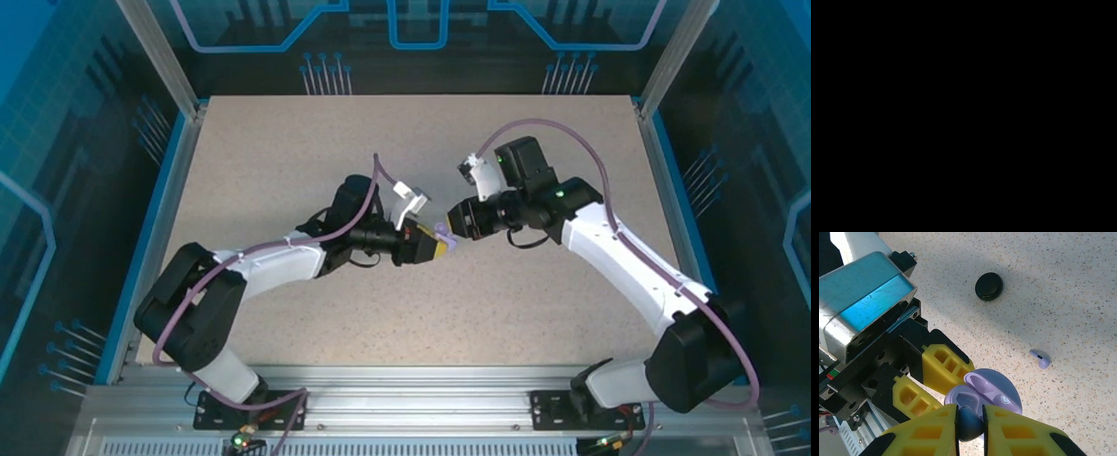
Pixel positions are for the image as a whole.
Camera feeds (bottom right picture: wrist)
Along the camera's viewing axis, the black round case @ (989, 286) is 304 millimetres out.
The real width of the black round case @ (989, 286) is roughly 48 millimetres.
